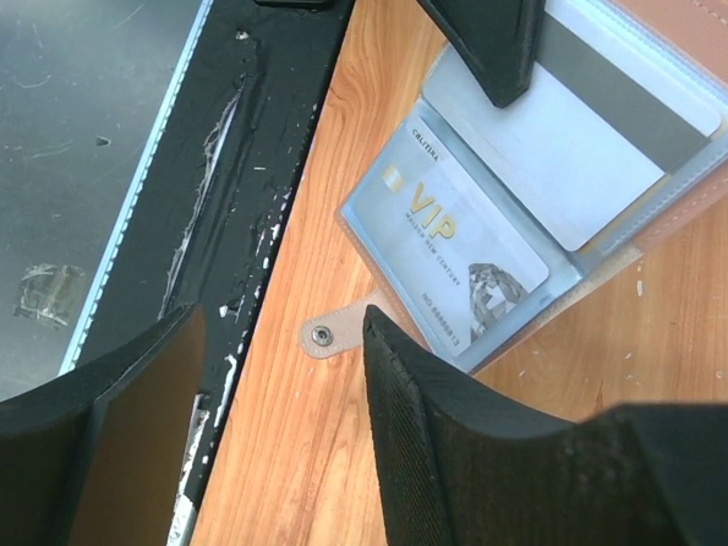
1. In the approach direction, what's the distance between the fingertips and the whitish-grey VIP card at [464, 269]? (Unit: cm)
The along-axis distance from the fingertips to the whitish-grey VIP card at [464, 269] works out to 4.3cm.
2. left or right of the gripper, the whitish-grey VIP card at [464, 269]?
Relative to my fingers, the whitish-grey VIP card at [464, 269] is on my right.
